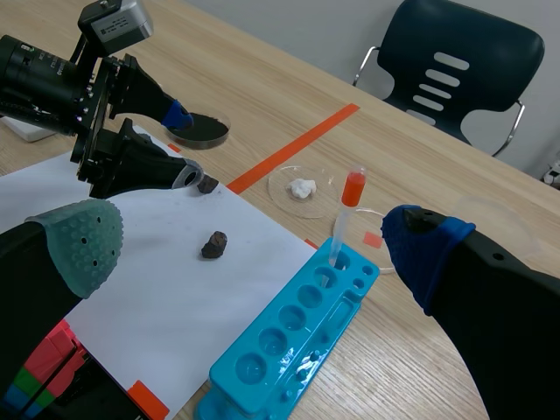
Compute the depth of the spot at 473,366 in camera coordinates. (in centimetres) 8.1 cm or so.
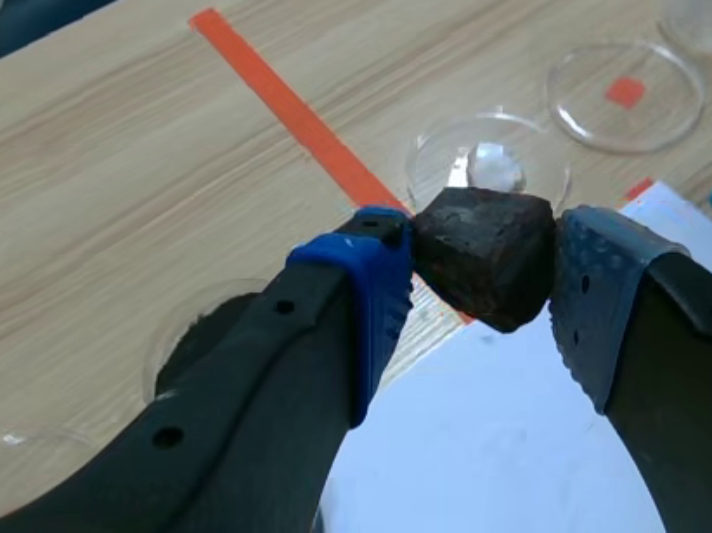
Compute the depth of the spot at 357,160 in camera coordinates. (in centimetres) 40.2 cm or so.
